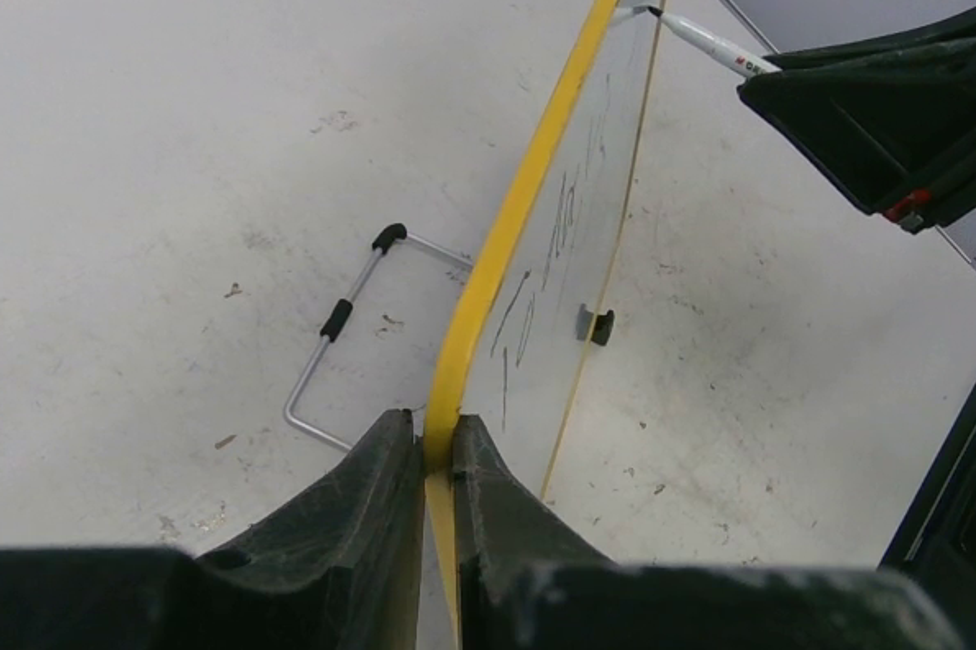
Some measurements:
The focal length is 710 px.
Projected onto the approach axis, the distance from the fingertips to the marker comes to 22.9 cm.
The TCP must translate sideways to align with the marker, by 12.5 cm right.
